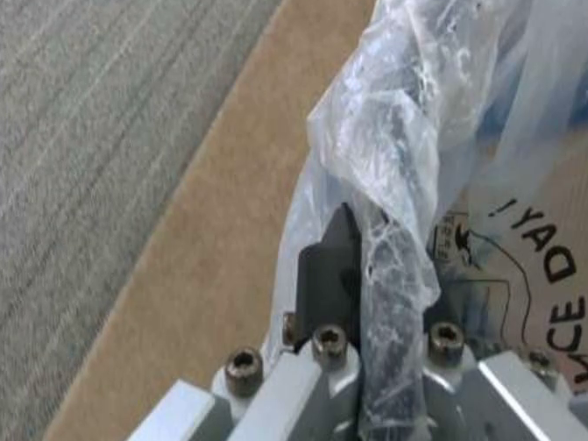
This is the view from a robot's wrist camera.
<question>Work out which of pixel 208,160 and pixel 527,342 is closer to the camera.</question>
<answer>pixel 527,342</answer>
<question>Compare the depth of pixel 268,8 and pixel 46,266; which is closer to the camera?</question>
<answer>pixel 46,266</answer>
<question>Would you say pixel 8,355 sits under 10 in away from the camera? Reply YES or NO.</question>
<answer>NO.</answer>
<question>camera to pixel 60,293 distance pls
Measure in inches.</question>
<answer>19.9</answer>
